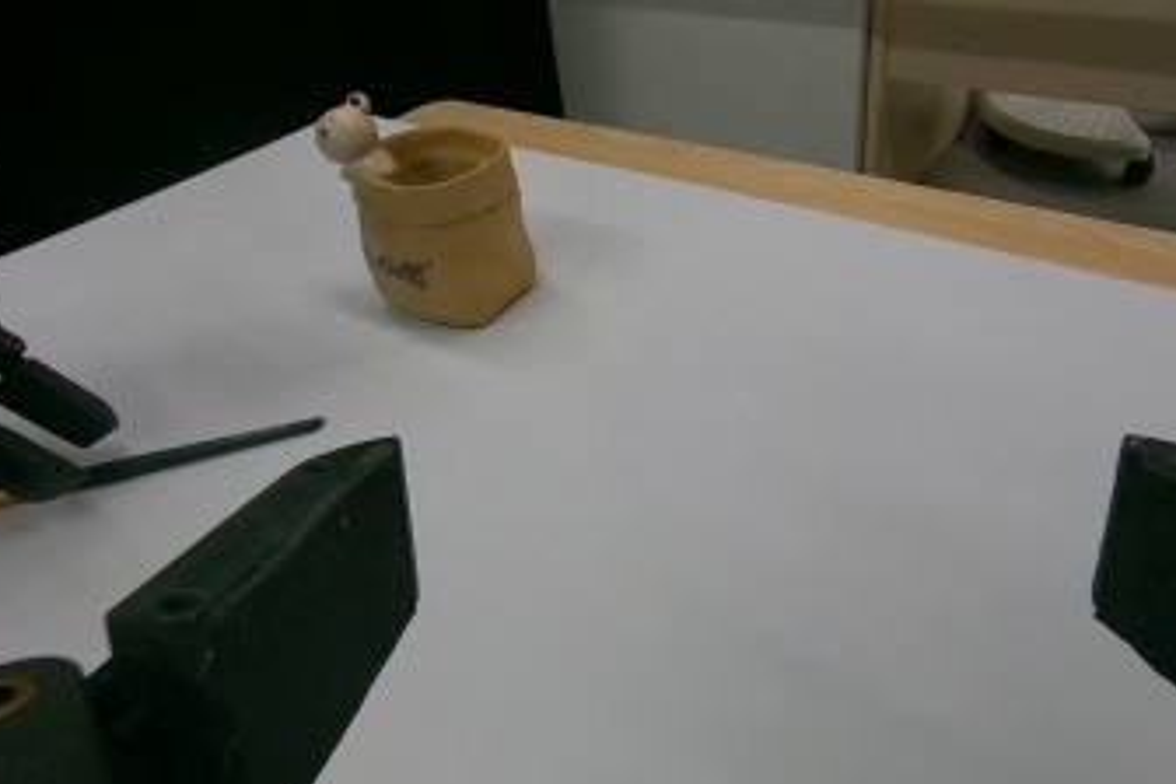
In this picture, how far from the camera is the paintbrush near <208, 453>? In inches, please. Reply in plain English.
The distance from the camera to the paintbrush near <208, 453> is 12.7 inches.

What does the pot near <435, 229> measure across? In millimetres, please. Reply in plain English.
A gripper closing on the pot near <435, 229> needs an opening of about 76 millimetres.

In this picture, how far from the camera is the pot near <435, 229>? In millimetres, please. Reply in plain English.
From the viewpoint of this photo, the pot near <435, 229> is 342 millimetres away.

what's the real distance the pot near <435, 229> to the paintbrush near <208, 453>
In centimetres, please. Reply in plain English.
The 3D distance between the pot near <435, 229> and the paintbrush near <208, 453> comes to 13.7 centimetres.

